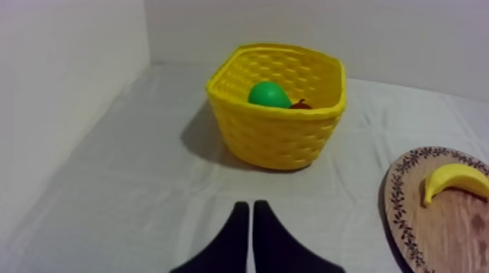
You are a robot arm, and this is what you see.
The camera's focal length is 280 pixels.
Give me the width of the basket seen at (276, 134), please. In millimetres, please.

That'd be about 170 millimetres.

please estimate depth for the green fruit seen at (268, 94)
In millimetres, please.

427 millimetres, roughly.

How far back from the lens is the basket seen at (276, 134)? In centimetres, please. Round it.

About 34 centimetres.

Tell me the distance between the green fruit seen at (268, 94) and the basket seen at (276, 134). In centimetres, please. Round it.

They're about 11 centimetres apart.

